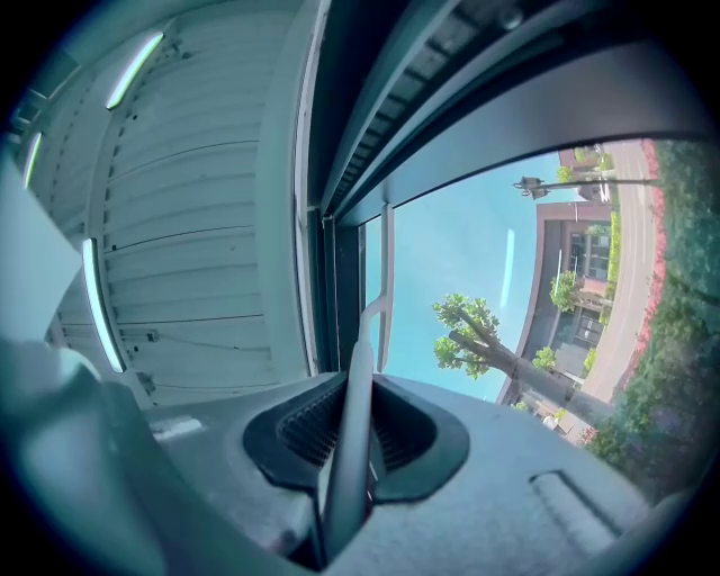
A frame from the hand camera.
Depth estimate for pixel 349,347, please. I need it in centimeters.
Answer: 35.3
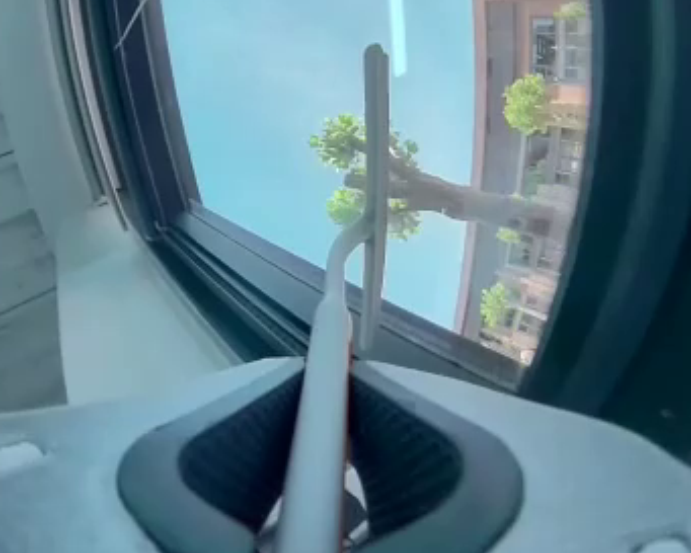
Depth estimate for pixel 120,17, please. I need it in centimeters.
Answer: 34.8
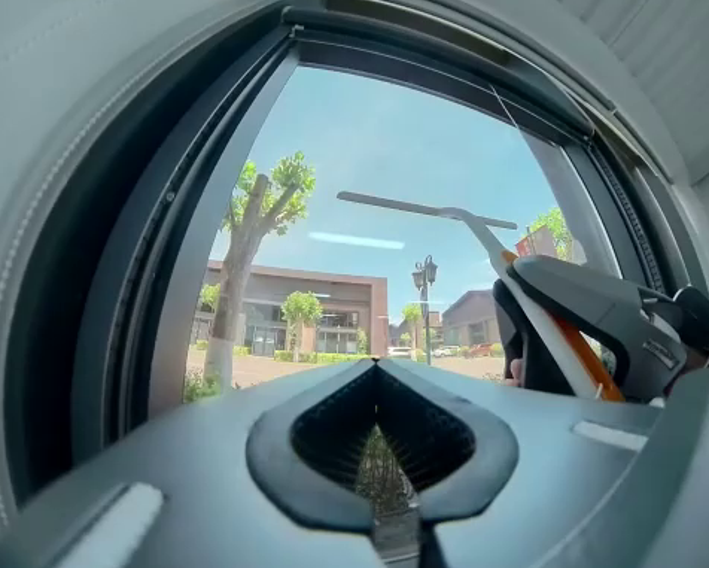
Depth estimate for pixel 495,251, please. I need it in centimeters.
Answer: 13.8
